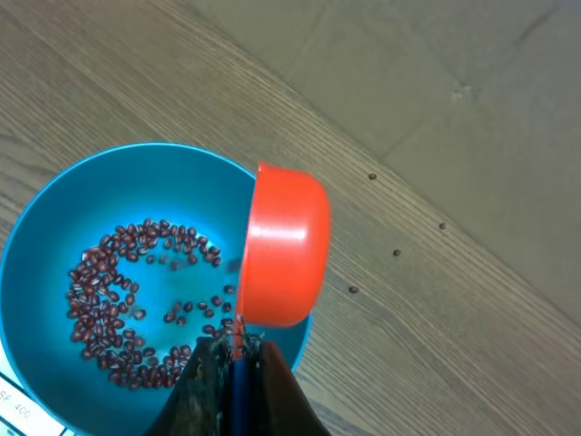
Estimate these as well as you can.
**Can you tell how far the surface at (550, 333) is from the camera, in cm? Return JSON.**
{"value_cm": 46.1}

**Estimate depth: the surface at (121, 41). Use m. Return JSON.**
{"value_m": 0.379}

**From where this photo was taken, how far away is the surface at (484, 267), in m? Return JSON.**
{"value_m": 0.462}

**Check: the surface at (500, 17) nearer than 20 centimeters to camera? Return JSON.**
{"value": false}

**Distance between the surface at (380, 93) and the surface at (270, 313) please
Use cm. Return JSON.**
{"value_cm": 33.1}

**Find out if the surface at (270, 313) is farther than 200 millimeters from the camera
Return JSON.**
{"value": false}

